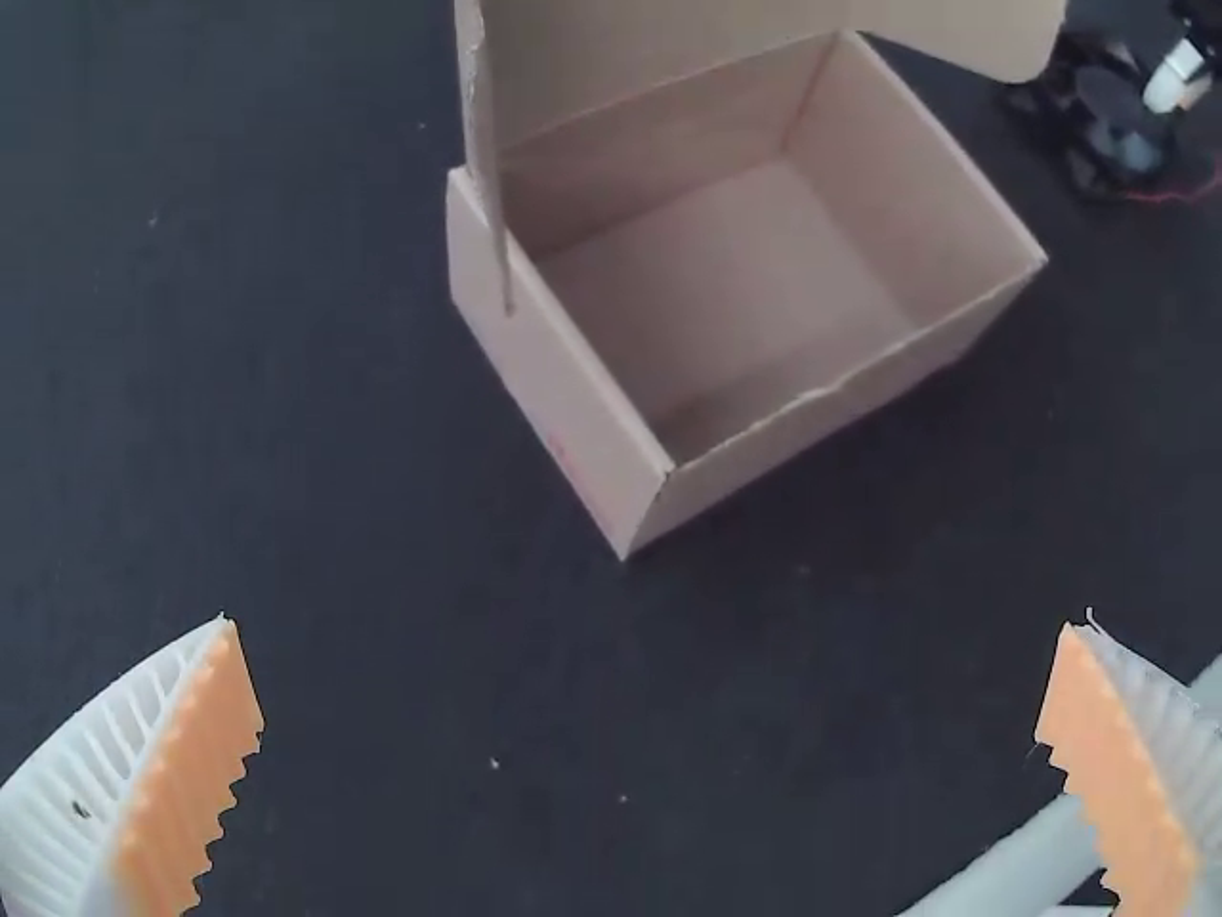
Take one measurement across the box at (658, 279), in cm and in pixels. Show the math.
Physical span ≈ 21.6 cm
Edge pixels: (449, 279), (1032, 279)
Apparent span = 1032 - 449 = 583 px
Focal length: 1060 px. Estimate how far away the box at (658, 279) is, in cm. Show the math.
Distance from the camera = focal length * physical span / apparent span = 1060 * 21.6 / 583 = 39.3 cm
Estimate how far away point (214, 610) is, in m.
0.35
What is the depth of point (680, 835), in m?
0.35
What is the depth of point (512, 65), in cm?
30.1
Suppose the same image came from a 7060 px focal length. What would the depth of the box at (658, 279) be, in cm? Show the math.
Distance from the camera = focal length * physical span / apparent span = 7060 * 21.6 / 583 = 261.6 cm
